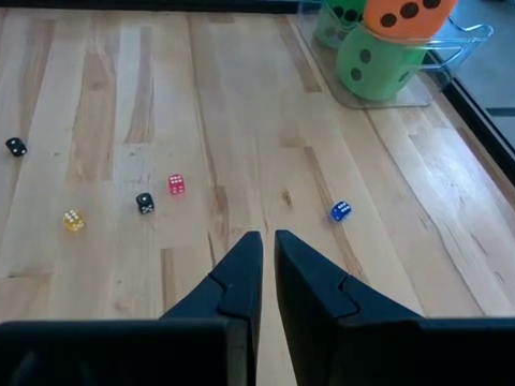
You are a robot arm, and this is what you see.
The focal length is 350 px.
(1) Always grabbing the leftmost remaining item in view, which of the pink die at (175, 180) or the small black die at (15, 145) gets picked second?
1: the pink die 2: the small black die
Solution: 1
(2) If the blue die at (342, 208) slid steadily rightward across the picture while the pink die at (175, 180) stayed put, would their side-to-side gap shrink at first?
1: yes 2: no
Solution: 2
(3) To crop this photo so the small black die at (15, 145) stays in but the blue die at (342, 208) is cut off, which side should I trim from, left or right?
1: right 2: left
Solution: 1
